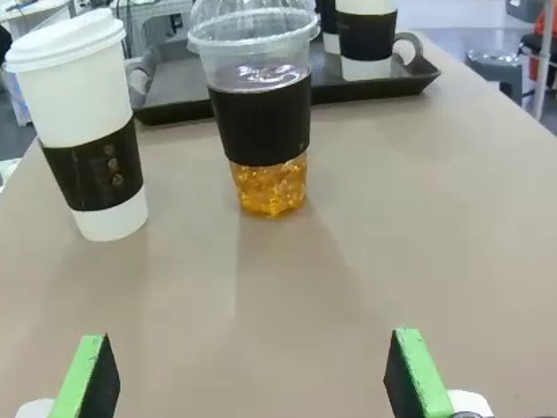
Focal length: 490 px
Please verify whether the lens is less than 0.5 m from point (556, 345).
Yes

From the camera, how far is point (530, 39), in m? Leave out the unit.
2.327

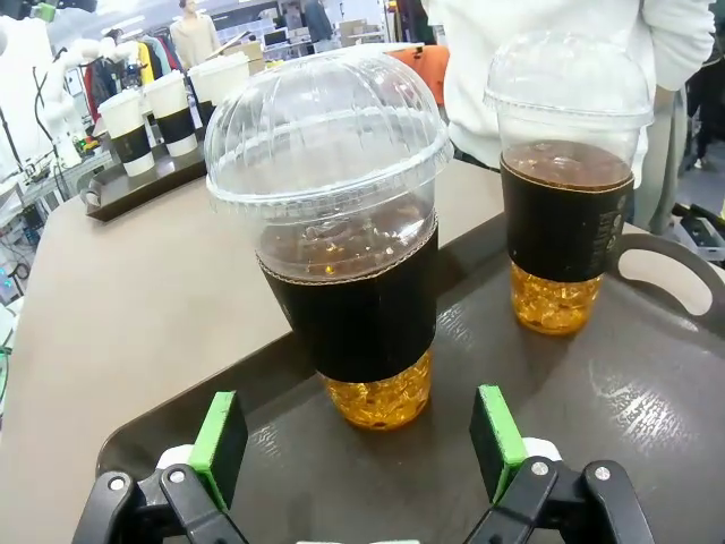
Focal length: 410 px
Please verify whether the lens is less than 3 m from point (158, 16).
No

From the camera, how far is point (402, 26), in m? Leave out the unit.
4.223

